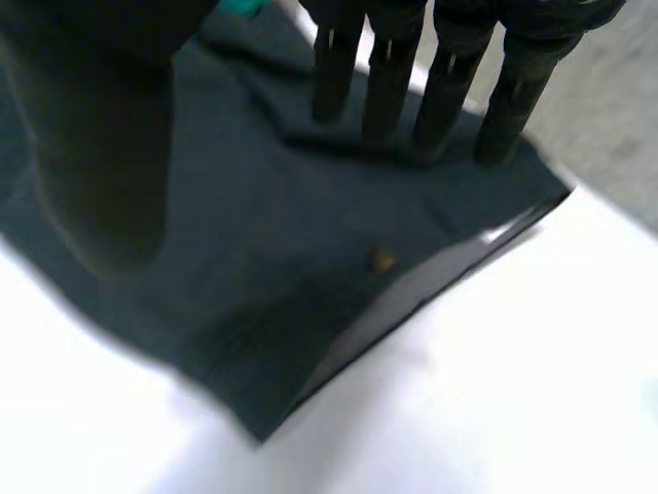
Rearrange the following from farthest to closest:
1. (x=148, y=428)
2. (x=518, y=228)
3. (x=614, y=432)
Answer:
(x=518, y=228), (x=614, y=432), (x=148, y=428)

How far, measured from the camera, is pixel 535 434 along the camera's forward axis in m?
0.34

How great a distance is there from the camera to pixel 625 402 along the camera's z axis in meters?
0.38

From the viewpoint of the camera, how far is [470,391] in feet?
1.14

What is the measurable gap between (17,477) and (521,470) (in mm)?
355

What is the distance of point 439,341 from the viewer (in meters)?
0.37

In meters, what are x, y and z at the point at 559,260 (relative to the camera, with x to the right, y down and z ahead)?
(0.271, 0.020, 0.465)

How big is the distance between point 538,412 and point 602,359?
105 millimetres

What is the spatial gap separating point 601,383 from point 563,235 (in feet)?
0.61

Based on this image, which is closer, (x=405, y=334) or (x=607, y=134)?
(x=405, y=334)

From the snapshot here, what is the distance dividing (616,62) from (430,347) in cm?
48.1

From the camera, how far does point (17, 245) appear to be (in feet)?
1.12

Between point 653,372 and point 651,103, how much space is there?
1.147ft

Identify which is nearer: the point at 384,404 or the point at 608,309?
the point at 384,404

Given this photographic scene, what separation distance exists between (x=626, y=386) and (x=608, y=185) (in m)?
0.32

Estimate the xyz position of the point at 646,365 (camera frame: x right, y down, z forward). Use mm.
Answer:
(324, 123, 405)

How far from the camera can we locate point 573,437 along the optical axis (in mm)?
344

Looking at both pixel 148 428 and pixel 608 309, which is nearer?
pixel 148 428

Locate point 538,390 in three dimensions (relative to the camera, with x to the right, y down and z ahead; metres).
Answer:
(0.192, 0.132, 0.362)

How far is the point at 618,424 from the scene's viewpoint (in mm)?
361

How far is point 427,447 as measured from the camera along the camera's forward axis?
0.31m

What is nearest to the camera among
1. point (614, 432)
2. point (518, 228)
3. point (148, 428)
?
point (148, 428)

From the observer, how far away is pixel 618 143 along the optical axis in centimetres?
56.2
